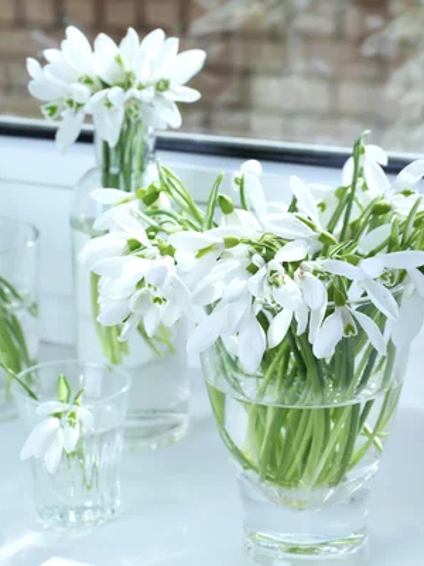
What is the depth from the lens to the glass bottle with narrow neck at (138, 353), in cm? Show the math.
Edges: (96, 135), (145, 447)
True span across the view ≈ 16.5 cm
Span in the image = √((145 - 96)² + (447 - 135)²) = 316 px
Focal length ≈ 1780 px
Depth = focal length · true span / span in the image = 1780 · 16.5 / 316 = 92.9 cm
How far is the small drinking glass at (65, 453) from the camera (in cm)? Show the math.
Edges: (72, 360), (72, 528)
True span across the view ≈ 8.1 cm
Span in the image = 528 - 360 = 168 px
Depth = focal length · true span / span in the image = 1780 · 8.1 / 168 = 85.8 cm
